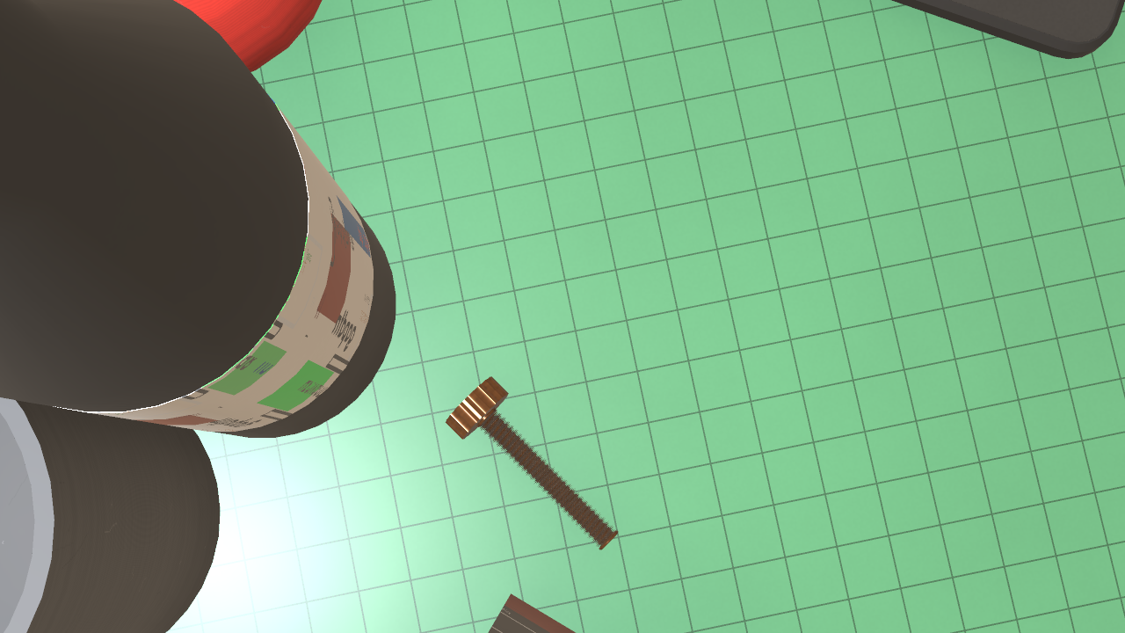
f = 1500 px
[request] How far do you reckon point (x=919, y=324) is from the bolt at pixel (x=484, y=416)?
(A) 42.8 cm
(B) 10.1 cm
(C) 88.1 cm
(D) 20.8 cm
[reply] (B) 10.1 cm
[request] How much distance lies between point (x=165, y=0) and point (x=179, y=550), point to point?
(A) 19.5 cm
(B) 27.9 cm
(C) 13.6 cm
[reply] (C) 13.6 cm
[request] distance camera the bolt at pixel (x=484, y=416)
(A) 17.4 cm
(B) 32.9 cm
[reply] (B) 32.9 cm
[request] Report the depth value at point (x=193, y=0).
(A) 29.5 cm
(B) 2.8 cm
(C) 13.5 cm
(D) 6.2 cm
[reply] (A) 29.5 cm
